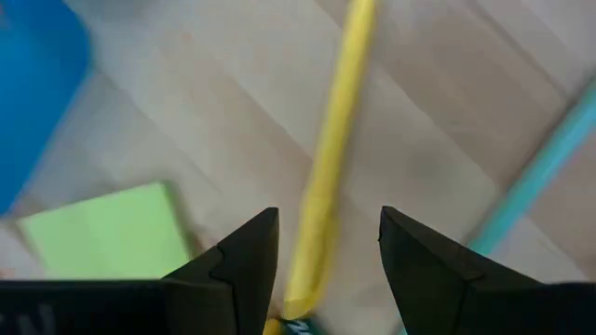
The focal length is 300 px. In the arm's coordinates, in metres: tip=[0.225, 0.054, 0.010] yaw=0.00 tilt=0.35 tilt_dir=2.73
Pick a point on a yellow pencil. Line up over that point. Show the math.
Yellow pencil: at (325, 177)
Going straight down, the gripper lands at: (338, 206)
Offset right in the picture ≈ -0.005 m
Offset up in the picture ≈ 0.012 m
Picture right, in the arm's axes = (cos(yaw), sin(yaw)) = (cos(0.00), sin(0.00)) = (1.000, 0.000)
Picture up, in the arm's axes = (-sin(yaw), cos(yaw)) = (0.000, 1.000)
Move = offset right · picture right + offset up · picture up = -0.005 · (1.000, 0.000) + 0.012 · (0.000, 1.000) = (-0.005, 0.012) m
Target = tip + move = (0.225, 0.054) + (-0.005, 0.012) = (0.220, 0.066) m
Length of the move = √((-0.005)² + 0.012²) = 0.013 m
Lined up before the move (within 0.02 m)? 0.013 < 0.02, so yes
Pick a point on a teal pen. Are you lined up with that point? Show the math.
Teal pen: at (539, 172)
Going straight down, the gripper lands at: (338, 206)
Offset right in the picture ≈ 0.068 m
Offset up in the picture ≈ 0.018 m
Picture right, in the arm's axes = (cos(yaw), sin(yaw)) = (cos(0.00), sin(0.00)) = (1.000, 0.000)
Picture up, in the arm's axes = (-sin(yaw), cos(yaw)) = (0.000, 1.000)
Move = offset right · picture right + offset up · picture up = 0.068 · (1.000, 0.000) + 0.018 · (0.000, 1.000) = (0.068, 0.018) m
Target = tip + move = (0.225, 0.054) + (0.068, 0.018) = (0.293, 0.072) m
Length of the move = √(0.068² + 0.018²) = 0.070 m
Lined up (within 0.02 m)? 0.070 ≥ 0.02, so no
